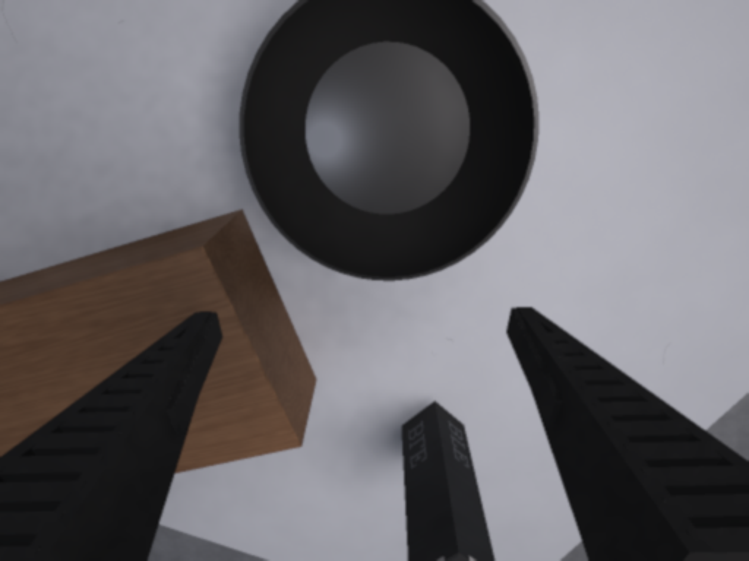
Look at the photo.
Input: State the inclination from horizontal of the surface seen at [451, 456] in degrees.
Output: 90
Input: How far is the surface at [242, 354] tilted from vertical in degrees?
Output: 90
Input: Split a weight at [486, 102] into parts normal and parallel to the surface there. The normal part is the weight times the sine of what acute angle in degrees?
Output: 31
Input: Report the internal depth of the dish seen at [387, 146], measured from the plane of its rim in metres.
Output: 0.04
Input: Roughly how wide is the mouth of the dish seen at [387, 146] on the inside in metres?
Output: 0.11
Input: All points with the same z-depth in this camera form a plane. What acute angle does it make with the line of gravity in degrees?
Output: 65
